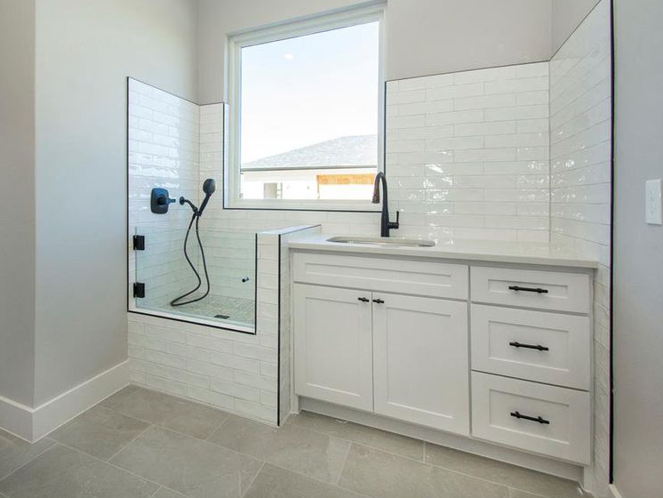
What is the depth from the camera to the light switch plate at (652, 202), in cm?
105.2
